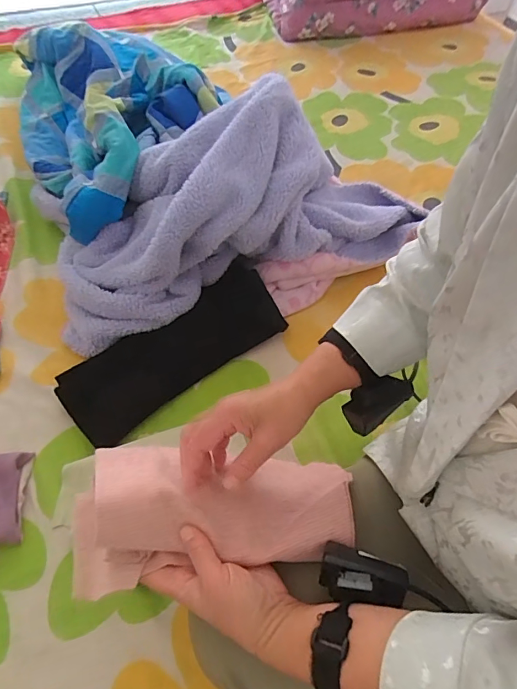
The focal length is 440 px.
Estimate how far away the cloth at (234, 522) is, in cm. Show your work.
Endpoints: (73, 523), (353, 523)
True span ~ 26.4 cm
Span in pixels = 353 - 73 = 280 px
Depth = focal length * true span / span in pixels = 440 * 26.4 / 280 = 41.5 cm
